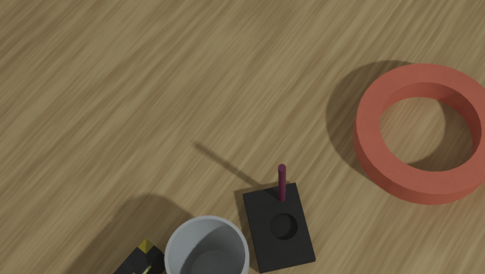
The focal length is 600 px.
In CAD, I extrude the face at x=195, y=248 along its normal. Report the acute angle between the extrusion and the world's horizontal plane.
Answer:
~16 deg
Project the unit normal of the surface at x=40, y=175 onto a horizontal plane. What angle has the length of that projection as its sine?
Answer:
~0 deg
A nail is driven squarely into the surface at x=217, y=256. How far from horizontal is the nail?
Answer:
~90 deg
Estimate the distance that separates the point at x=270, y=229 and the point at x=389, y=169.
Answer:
~99 millimetres
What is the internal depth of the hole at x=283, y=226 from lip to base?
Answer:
~6 millimetres
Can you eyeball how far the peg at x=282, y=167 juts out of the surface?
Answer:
~62 millimetres
